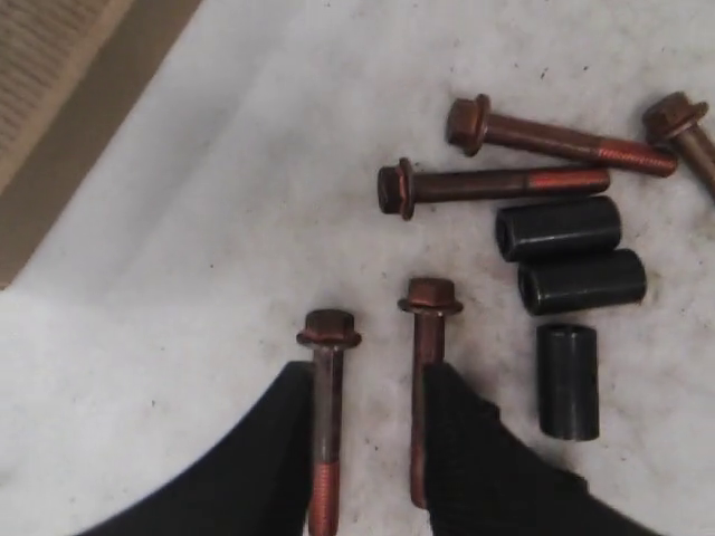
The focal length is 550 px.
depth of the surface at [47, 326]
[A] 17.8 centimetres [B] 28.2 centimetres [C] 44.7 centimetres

A

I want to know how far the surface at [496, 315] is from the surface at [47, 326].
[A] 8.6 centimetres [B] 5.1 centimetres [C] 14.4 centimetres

C

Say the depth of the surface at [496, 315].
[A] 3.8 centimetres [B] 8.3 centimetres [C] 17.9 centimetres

C

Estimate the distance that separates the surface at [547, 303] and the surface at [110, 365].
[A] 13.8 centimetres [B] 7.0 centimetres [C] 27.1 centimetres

A

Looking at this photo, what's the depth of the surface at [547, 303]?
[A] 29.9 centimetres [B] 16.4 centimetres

B

